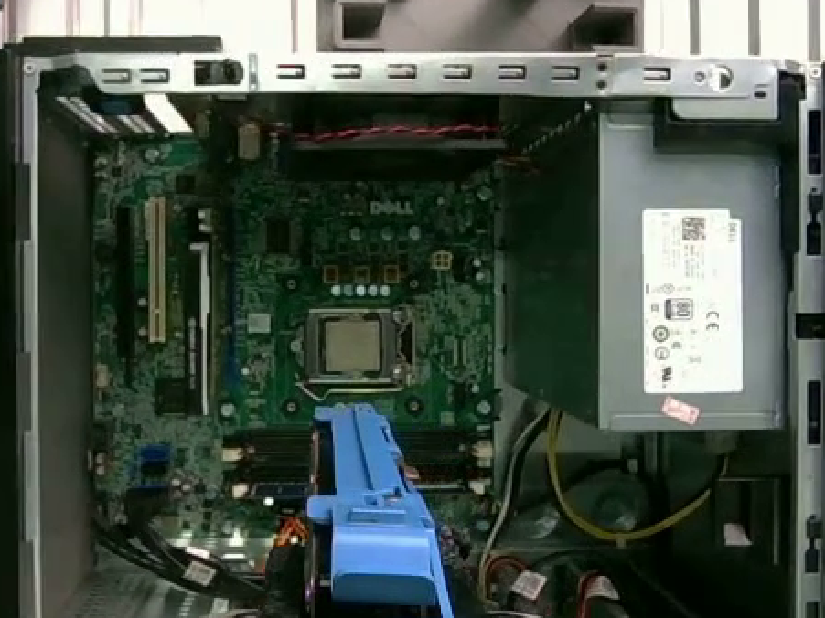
The real-world length of the white sticker at (x=692, y=247) comes to approximately 7.7 centimetres.
Between the white sticker at (x=692, y=247) and the motherboard, the one lying at greater depth is the motherboard.
A grasp on the white sticker at (x=692, y=247) requires a jaw opening of about 4.2 centimetres.
